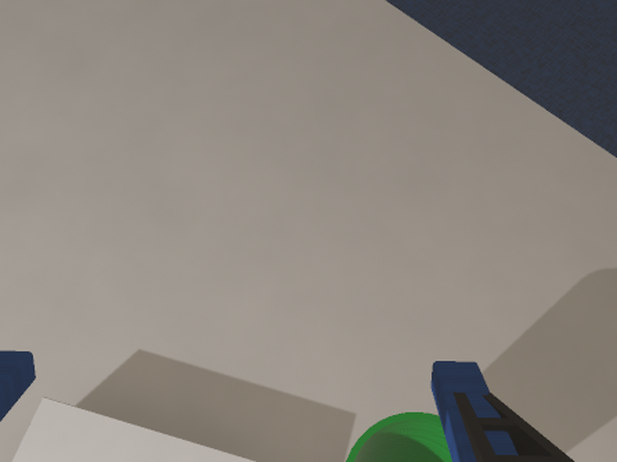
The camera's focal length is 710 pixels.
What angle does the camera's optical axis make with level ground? 58 deg
